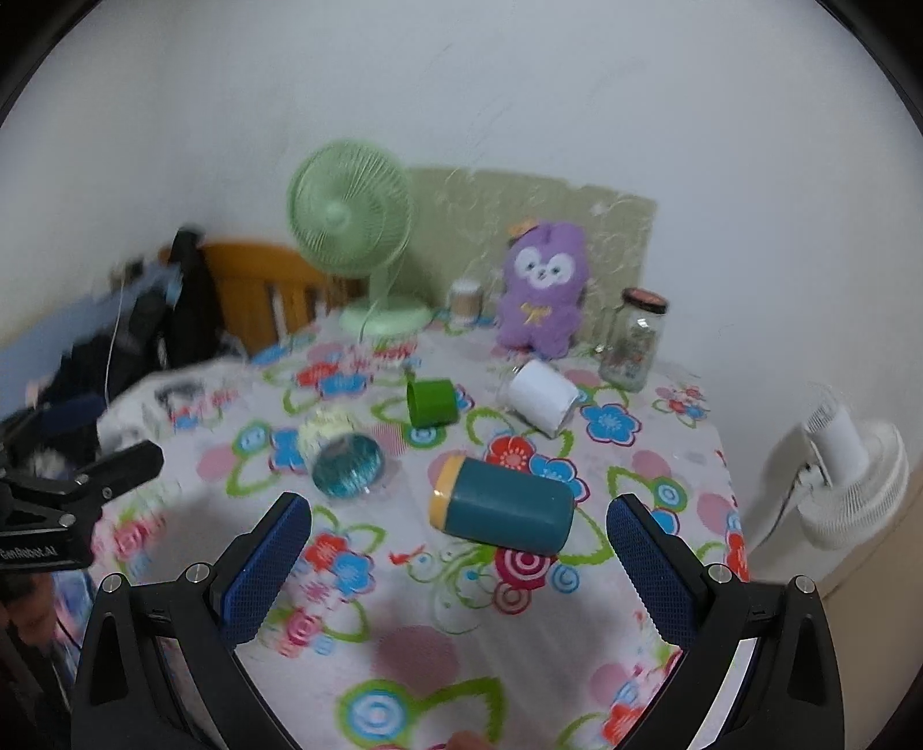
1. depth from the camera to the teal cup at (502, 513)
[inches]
Approximately 10.0 in.
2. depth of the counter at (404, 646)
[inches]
Approximately 8.0 in.
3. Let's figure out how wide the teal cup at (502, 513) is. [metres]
Approximately 0.064 m.
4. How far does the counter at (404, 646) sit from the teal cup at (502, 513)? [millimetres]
Approximately 124 mm.
